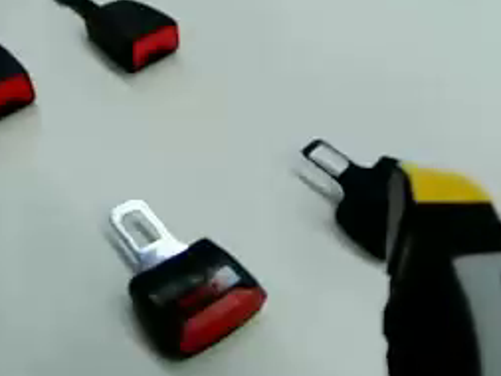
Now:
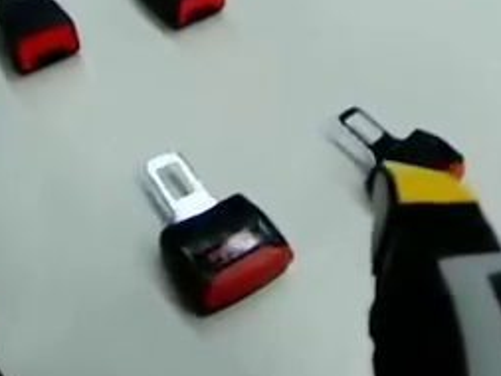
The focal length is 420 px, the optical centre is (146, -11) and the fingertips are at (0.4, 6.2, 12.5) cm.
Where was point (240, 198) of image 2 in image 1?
[207, 242]
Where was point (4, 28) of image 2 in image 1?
out of view
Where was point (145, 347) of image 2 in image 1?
out of view
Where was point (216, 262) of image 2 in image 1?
[187, 307]
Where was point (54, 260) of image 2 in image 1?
[25, 311]
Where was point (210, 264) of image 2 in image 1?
[182, 309]
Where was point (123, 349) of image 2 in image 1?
out of view
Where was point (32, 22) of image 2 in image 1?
out of view
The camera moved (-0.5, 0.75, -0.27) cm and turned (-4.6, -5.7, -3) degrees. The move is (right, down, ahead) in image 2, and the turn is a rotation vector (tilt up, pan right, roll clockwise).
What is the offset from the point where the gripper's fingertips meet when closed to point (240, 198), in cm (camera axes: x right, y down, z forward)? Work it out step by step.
In image 1: (207, 242)
Lens distortion: too large to triangulate
Estimated depth ≈ 17.3 cm
Right of the camera ≈ 4.3 cm
Down from the camera ≈ 9.7 cm
Offset = (right, down, depth) - fingertips = (4.3, 9.7, 17.3) - (0.4, 6.2, 12.5) = (3.9, 3.5, 4.8) cm
Would the fingertips close on that exact spot? no
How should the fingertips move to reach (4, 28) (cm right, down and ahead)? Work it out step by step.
In image 1: out of view, so can't triangulate
Estimated depth ≈ 27.9 cm
Right of the camera ≈ -9.8 cm
Down from the camera ≈ 2.7 cm
Offset = (right, down, depth) - fingertips = (-9.8, 2.7, 27.9) - (0.4, 6.2, 12.5) = (-10.2, -3.5, 15.4) cm
Would the fingertips close on that exact spot? no
